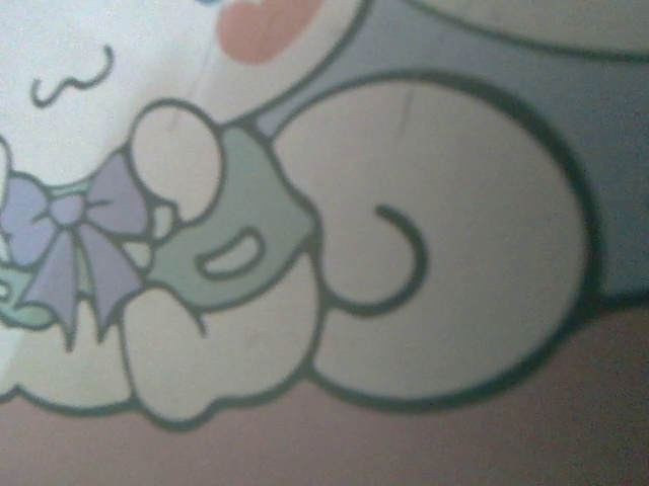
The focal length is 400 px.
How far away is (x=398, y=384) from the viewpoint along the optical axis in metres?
0.097
